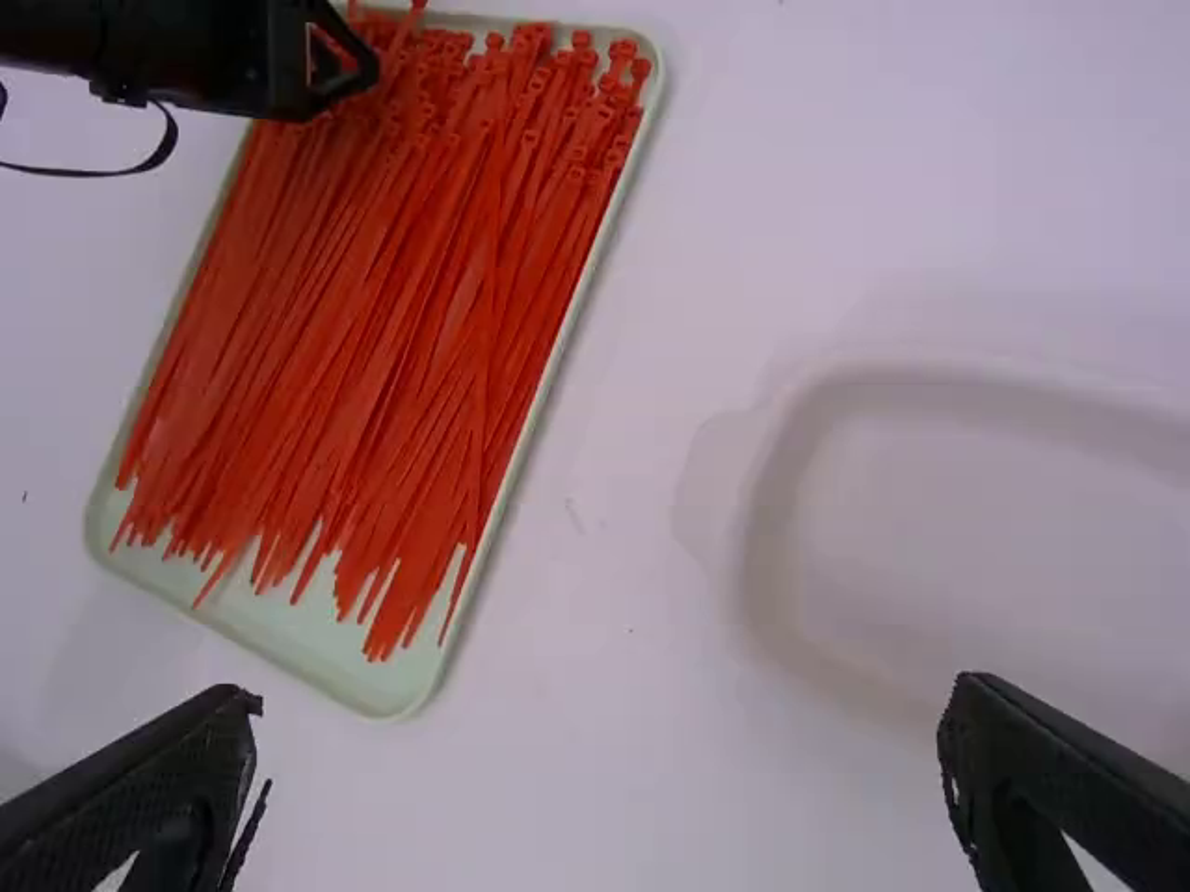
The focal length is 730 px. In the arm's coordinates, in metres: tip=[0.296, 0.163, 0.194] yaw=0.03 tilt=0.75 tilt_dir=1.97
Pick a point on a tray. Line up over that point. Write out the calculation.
Tray: pixel (389, 692)
Spot straight below the gripper: (780, 657)
Gap right in the image: about -0.190 m
Gap up in the image: about -0.017 m
Image right, in the arm's axes = (cos(yaw), sin(yaw)) = (cos(0.03), sin(0.03)) = (1.000, 0.030)
Image up, in the arm's axes = (-sin(yaw), cos(yaw)) = (-0.030, 1.000)
Move = gap right * image right + gap up * image up = -0.190 * (1.000, 0.030) + (-0.017) * (-0.030, 1.000) = (-0.189, -0.023) m
Goal = tip + move = (0.296, 0.163) + (-0.189, -0.023) = (0.107, 0.140) m
Length of the move = sqrt((-0.189)^2 + (-0.023)^2) = 0.190 m
Lined up to begin with (within 0.02 m)? 0.190 >= 0.02, so no
